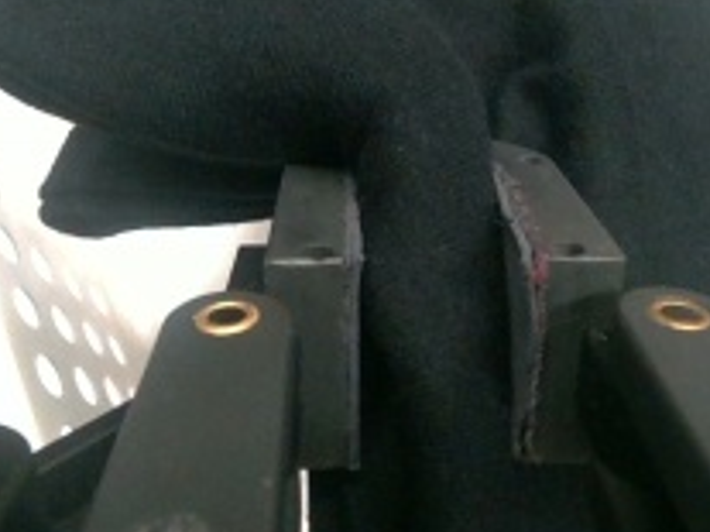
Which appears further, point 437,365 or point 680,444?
point 437,365

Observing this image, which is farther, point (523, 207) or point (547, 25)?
point (547, 25)

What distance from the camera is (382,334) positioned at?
88 millimetres

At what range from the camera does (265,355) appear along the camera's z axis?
0.071 meters

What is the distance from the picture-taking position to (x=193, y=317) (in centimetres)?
7.8

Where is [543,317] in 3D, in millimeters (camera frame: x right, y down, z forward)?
(21, 6, 84)

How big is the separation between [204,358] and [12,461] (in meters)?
0.018

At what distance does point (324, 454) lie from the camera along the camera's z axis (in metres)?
0.082

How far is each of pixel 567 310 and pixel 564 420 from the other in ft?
0.045

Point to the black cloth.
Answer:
(708, 135)

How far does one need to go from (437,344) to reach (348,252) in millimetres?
15

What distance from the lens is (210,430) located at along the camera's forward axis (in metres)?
0.062

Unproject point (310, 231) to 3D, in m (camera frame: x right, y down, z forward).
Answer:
(-0.005, -0.004, 0.088)

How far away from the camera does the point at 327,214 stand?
9.2 cm

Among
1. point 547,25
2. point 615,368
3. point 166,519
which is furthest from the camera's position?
point 547,25

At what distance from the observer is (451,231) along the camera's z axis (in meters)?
0.091

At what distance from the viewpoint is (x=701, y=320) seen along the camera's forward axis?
7.7 centimetres
